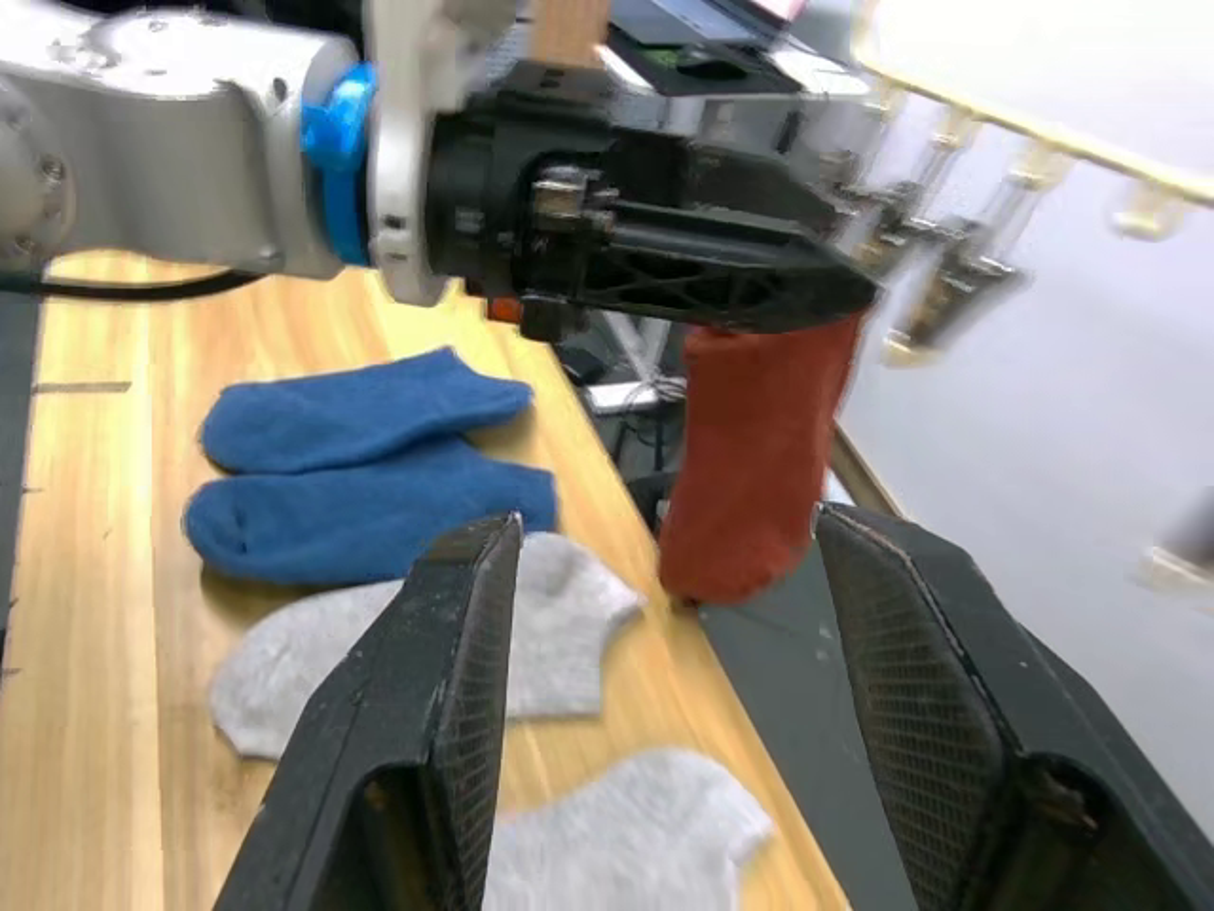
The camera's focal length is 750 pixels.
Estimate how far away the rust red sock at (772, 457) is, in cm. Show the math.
Real size ~ 6.8 cm
Opposite edges: (686, 446), (827, 465)
Size in the image = sqrt((827 - 686)**2 + (465 - 446)**2) = 142 px
Distance = focal length * real size / size in the image = 750 * 6.8 / 142 = 35.9 cm
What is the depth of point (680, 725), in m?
0.342
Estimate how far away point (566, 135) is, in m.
0.179
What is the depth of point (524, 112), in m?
0.180
